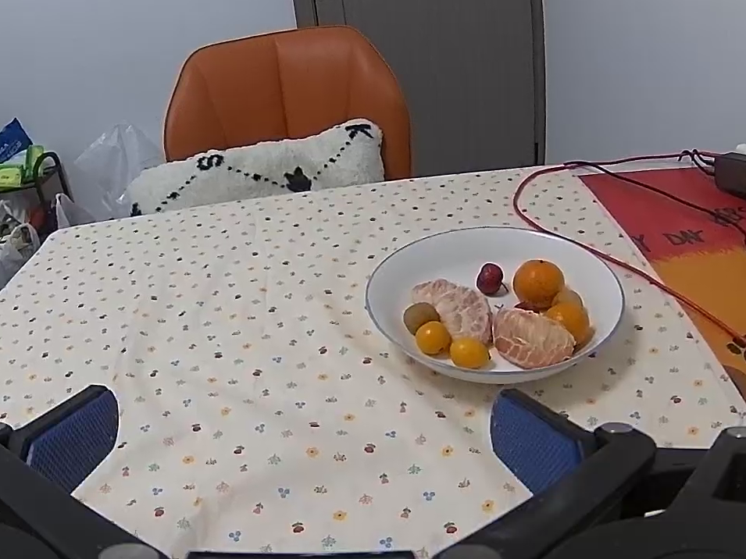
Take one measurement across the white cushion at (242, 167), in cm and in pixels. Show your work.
Physical size: about 47.6 cm
Edges: (129, 183), (382, 148)
Size in the image = sqrt((382 - 129)^2 + (183 - 148)^2) = 255 px
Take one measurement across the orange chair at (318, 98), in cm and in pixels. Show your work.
Physical size: about 45.7 cm
Edges: (174, 86), (407, 106)
Size in the image = sqrt((407 - 174)^2 + (106 - 86)^2) = 234 px
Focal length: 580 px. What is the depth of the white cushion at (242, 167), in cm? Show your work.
Depth = focal length * physical size / size in the image = 580 * 47.6 / 255 = 108.3 cm
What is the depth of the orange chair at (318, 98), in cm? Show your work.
Depth = focal length * physical size / size in the image = 580 * 45.7 / 234 = 113.3 cm
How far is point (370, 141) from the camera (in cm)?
107.3
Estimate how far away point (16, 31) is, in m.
1.94
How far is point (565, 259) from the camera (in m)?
0.47
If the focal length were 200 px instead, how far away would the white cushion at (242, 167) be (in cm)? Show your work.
Depth = focal length * physical size / size in the image = 200 * 47.6 / 255 = 37.3 cm
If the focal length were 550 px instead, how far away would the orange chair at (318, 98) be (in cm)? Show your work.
Depth = focal length * physical size / size in the image = 550 * 45.7 / 234 = 107.4 cm
